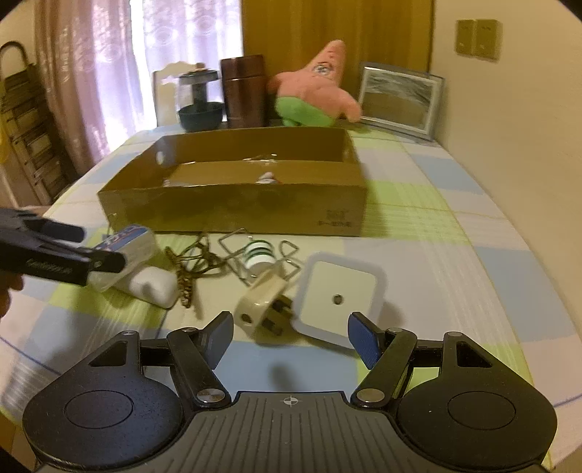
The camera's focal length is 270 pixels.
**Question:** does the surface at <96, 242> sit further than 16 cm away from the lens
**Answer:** yes

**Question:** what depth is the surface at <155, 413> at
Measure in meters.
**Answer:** I'd estimate 0.047 m.

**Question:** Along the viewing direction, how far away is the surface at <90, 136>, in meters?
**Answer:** It's roughly 1.496 m from the lens.

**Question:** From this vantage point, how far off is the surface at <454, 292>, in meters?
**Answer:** Roughly 0.244 m from the viewpoint.

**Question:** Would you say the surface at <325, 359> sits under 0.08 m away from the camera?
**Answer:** no

